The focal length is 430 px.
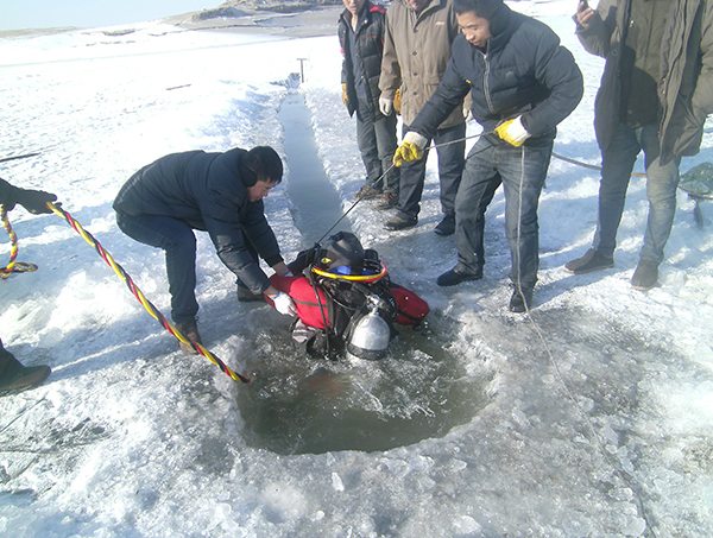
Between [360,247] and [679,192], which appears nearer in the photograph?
[360,247]

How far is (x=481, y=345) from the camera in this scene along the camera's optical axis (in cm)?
309

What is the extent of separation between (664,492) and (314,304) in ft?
7.21

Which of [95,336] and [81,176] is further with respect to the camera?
[81,176]

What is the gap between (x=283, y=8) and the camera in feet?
232

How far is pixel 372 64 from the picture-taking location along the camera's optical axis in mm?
4879

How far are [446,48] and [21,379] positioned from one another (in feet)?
13.8

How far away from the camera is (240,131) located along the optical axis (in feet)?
30.2

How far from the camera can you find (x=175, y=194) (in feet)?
9.82

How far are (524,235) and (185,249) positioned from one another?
2.48m

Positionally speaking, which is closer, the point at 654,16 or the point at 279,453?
the point at 279,453

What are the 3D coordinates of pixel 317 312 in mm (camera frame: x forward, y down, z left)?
(3066, 314, 276)

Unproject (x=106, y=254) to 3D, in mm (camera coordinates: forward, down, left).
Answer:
(2998, -100, 1746)

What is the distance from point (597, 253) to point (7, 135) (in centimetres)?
1118

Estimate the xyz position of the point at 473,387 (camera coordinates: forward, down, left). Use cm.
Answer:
(284, 78, -77)

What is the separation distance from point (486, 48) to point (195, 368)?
9.57 ft

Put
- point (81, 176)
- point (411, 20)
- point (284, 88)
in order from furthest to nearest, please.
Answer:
point (284, 88)
point (81, 176)
point (411, 20)

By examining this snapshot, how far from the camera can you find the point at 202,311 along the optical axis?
3631 mm

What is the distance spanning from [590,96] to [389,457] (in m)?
9.90

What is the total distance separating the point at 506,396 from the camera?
2639mm

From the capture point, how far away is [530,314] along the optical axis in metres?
3.38

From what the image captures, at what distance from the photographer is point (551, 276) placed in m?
3.88

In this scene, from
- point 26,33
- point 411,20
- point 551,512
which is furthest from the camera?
point 26,33
